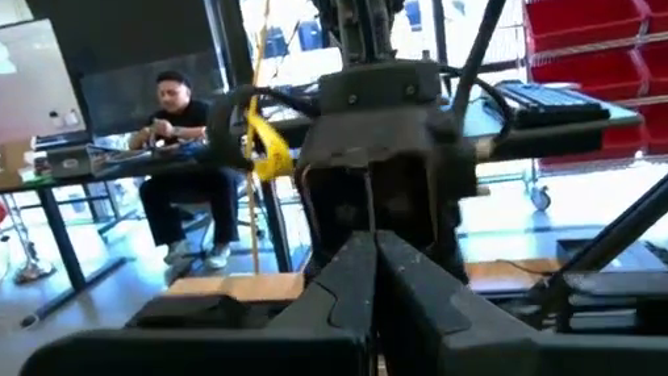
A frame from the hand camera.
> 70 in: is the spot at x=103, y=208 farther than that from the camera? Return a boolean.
True
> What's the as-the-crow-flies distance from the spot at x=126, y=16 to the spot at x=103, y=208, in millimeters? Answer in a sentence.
Measured point to point, the spot at x=126, y=16 and the spot at x=103, y=208 are 1756 mm apart.
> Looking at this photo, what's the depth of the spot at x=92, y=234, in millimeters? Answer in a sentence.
In camera coordinates, the spot at x=92, y=234 has a depth of 3954 mm.
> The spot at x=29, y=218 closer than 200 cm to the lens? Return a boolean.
False
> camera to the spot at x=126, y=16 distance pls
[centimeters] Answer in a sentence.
The spot at x=126, y=16 appears at a camera distance of 340.2 cm.
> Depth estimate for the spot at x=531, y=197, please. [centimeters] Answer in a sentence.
In this image, the depth of the spot at x=531, y=197 is roughly 300.2 cm.
